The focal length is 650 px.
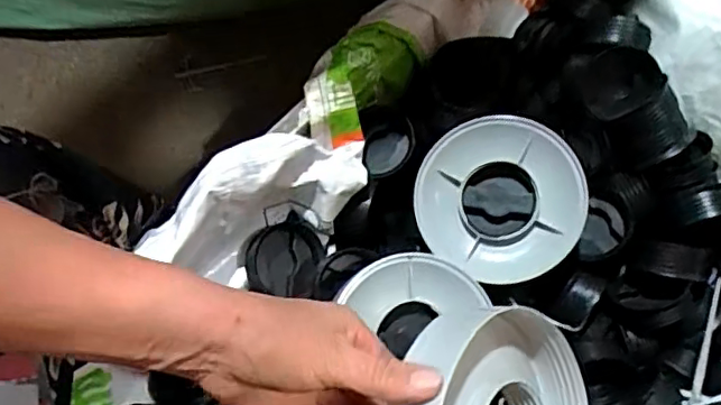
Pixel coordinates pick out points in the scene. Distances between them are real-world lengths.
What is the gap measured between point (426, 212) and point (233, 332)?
1.038ft

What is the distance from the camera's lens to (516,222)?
0.62 meters

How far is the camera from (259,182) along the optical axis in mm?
560

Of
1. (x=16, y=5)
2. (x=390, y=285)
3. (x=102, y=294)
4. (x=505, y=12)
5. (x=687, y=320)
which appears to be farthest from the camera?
(x=16, y=5)

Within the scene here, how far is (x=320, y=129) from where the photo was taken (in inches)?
24.15

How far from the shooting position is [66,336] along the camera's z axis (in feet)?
1.03

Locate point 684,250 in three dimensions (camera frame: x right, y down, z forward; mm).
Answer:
(313, 47, 630)

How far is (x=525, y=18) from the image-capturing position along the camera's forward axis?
2.361 feet

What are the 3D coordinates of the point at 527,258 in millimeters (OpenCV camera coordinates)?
(152, 51, 593)

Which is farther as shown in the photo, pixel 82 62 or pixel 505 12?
pixel 82 62

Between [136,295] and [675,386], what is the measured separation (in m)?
0.54

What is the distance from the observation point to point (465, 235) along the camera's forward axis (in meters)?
0.61

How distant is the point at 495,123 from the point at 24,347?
445mm

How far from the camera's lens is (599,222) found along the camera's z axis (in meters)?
0.65

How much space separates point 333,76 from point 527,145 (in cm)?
19.3

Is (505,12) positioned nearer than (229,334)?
No

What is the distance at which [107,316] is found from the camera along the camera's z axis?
0.31m

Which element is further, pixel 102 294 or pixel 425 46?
pixel 425 46

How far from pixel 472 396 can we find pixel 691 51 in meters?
0.47

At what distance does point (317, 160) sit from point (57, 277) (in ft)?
1.02

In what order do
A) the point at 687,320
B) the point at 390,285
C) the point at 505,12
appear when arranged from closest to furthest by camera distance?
the point at 390,285 → the point at 687,320 → the point at 505,12

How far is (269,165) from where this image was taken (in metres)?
0.56

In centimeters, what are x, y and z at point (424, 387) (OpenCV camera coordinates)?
(3.1, 9.0, 31.8)
